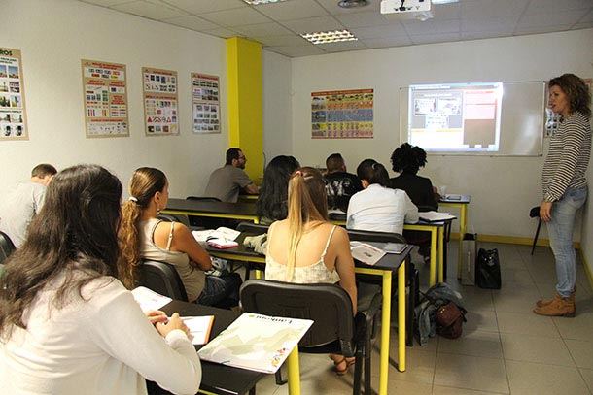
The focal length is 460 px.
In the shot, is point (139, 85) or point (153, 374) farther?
point (139, 85)

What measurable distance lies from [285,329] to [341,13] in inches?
144

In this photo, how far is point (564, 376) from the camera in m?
2.56

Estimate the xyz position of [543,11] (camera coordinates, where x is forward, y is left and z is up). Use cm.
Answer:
(427, -231, 175)

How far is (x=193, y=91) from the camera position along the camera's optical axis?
16.3ft

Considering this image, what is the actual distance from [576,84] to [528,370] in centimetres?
189

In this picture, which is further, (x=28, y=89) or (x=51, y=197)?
(x=28, y=89)

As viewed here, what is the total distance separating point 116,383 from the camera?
1.06m

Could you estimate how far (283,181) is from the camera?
316 centimetres

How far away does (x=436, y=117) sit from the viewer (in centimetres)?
584

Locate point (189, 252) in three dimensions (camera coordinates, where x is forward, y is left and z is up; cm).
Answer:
(223, 52, -27)

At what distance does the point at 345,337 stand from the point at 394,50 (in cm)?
487

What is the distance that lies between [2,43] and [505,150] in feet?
17.0

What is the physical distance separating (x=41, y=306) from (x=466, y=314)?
3130mm

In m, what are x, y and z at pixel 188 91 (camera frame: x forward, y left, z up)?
(4.89, 1.16, 1.14)

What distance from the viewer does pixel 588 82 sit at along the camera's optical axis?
505 centimetres

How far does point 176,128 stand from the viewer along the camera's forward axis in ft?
15.7

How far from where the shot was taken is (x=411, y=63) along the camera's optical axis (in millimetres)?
5867

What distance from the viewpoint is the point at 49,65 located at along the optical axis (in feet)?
11.6

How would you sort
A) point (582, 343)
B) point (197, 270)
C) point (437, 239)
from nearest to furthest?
point (197, 270), point (582, 343), point (437, 239)

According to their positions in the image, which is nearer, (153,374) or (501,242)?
(153,374)

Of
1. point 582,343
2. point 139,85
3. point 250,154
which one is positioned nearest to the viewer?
point 582,343

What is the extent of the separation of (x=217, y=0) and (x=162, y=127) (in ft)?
4.63
